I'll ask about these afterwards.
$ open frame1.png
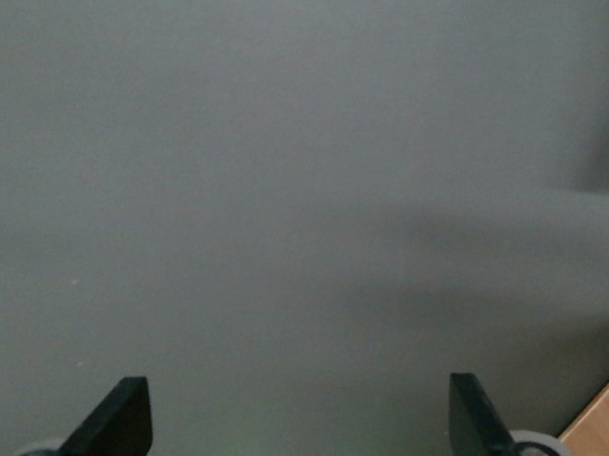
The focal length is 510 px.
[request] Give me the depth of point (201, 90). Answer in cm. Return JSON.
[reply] {"answer_cm": 54.1}
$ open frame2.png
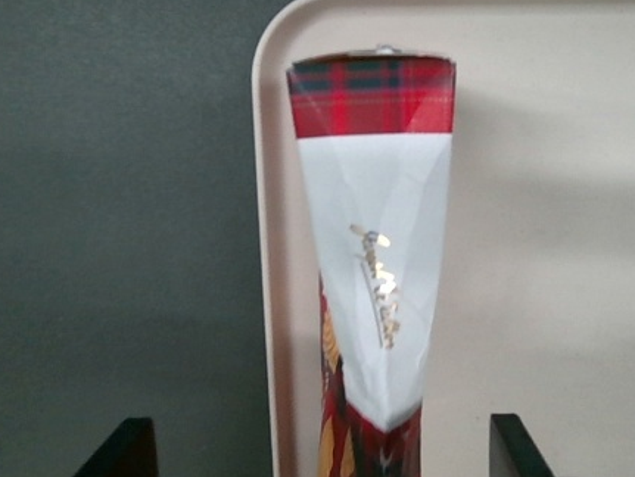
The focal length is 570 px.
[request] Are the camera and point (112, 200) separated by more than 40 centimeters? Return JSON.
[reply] {"answer": false}
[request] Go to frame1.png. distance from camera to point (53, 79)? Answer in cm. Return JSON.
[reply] {"answer_cm": 55.8}
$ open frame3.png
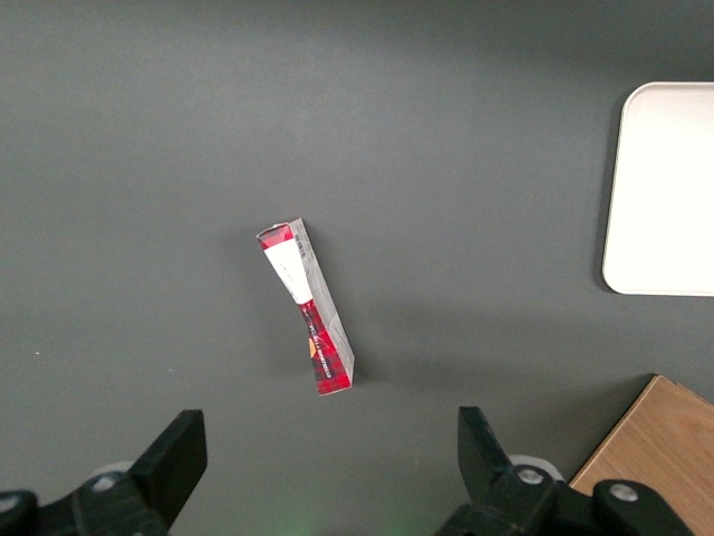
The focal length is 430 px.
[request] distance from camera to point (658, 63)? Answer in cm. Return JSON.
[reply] {"answer_cm": 52.8}
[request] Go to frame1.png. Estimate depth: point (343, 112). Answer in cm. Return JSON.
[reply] {"answer_cm": 52.8}
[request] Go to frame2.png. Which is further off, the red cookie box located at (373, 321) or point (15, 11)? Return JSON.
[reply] {"answer": "point (15, 11)"}
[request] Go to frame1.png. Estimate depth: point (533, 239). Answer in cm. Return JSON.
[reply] {"answer_cm": 54.0}
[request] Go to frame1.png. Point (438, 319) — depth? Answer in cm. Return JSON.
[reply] {"answer_cm": 58.3}
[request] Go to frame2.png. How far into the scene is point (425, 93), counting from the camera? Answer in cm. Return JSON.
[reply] {"answer_cm": 12.2}
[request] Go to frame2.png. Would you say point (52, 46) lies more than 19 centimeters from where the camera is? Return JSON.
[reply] {"answer": true}
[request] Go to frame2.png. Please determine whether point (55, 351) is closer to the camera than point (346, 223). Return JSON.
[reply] {"answer": false}
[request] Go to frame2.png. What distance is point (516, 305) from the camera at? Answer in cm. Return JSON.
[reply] {"answer_cm": 24.5}
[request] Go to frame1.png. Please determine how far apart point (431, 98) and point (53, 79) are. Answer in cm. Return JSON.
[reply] {"answer_cm": 40.2}
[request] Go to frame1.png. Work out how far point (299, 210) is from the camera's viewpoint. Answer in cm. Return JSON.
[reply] {"answer_cm": 56.5}
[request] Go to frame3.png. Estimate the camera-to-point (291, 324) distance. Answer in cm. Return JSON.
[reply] {"answer_cm": 61.8}
